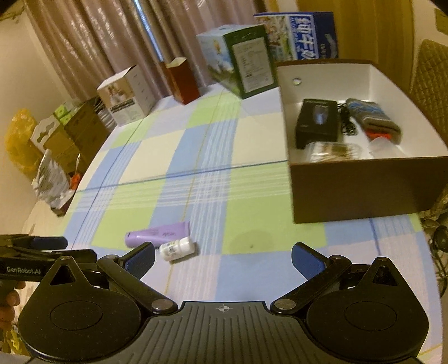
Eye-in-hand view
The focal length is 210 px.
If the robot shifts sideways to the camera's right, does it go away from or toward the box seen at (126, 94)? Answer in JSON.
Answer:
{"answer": "away from"}
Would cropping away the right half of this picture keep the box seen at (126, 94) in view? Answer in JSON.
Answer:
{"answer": "yes"}
